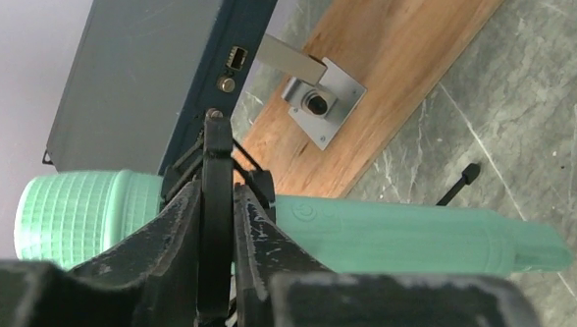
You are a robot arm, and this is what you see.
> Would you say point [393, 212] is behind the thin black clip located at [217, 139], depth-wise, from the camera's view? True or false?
true
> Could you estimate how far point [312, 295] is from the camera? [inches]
approx. 1.3 inches
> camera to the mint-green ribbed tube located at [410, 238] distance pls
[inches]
approx. 7.4 inches
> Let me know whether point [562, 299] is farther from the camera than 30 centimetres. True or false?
true
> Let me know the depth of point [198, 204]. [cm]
approx. 12.3 centimetres
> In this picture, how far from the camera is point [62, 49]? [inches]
approx. 21.1 inches
